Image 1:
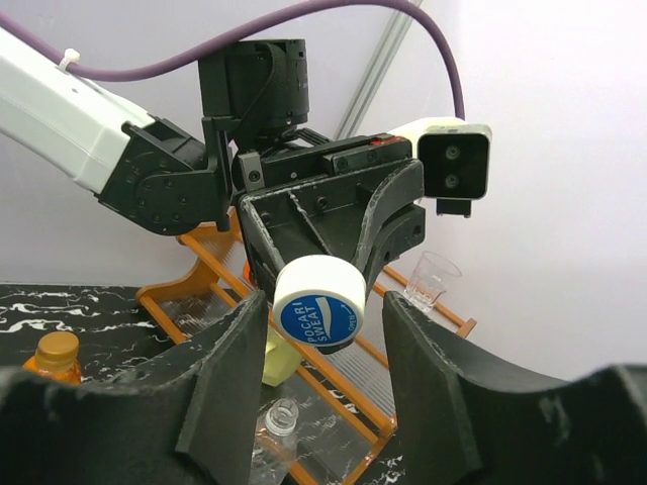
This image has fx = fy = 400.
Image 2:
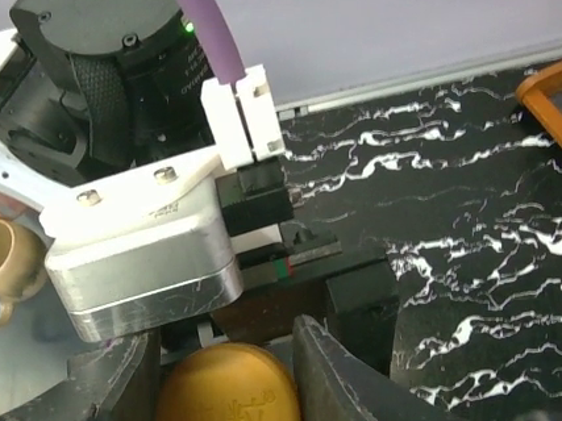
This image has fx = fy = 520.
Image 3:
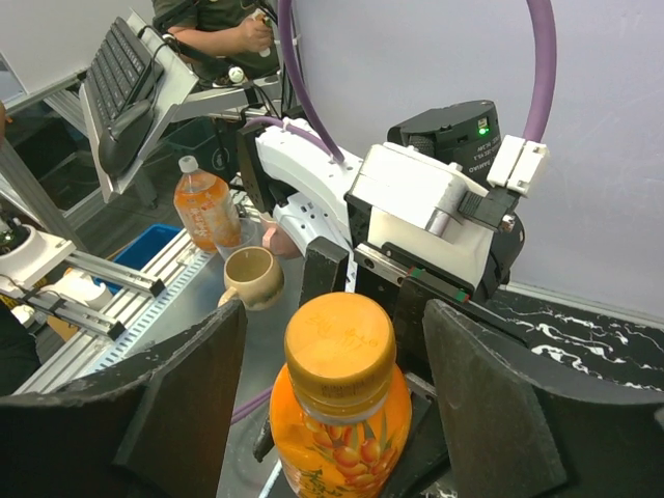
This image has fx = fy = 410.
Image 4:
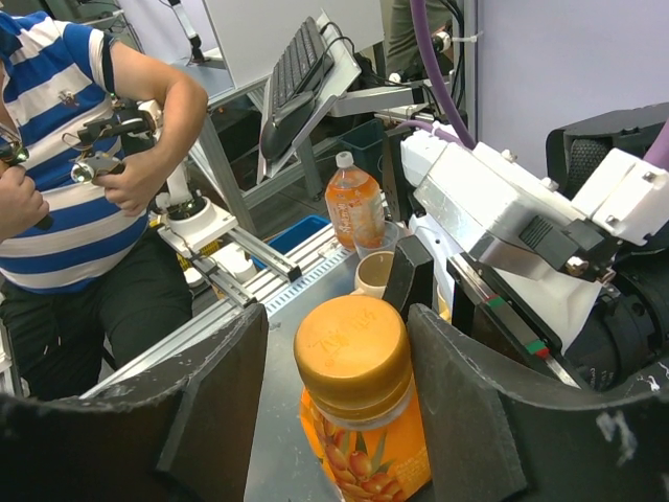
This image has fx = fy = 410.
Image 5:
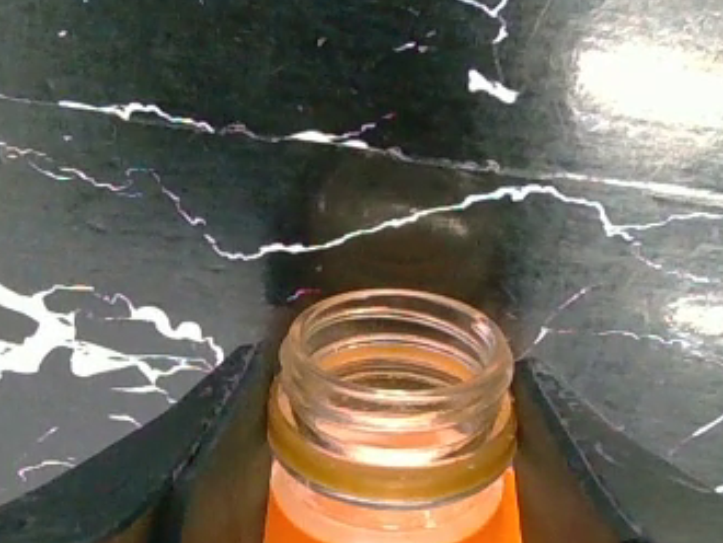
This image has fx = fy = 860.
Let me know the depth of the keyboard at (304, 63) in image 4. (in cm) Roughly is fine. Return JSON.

{"result_cm": 59}

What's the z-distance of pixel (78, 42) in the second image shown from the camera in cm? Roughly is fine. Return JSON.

{"result_cm": 16}

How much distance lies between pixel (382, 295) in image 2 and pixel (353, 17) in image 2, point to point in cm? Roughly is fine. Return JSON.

{"result_cm": 57}

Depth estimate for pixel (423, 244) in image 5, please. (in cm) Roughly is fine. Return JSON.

{"result_cm": 15}

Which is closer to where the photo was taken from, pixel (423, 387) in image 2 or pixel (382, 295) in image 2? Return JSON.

{"result": "pixel (382, 295) in image 2"}

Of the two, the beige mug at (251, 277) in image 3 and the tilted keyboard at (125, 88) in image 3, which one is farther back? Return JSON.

{"result": "beige mug"}

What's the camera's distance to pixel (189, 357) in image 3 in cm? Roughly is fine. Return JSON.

{"result_cm": 9}

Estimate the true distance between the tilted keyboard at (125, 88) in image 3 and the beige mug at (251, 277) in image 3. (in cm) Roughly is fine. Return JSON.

{"result_cm": 34}

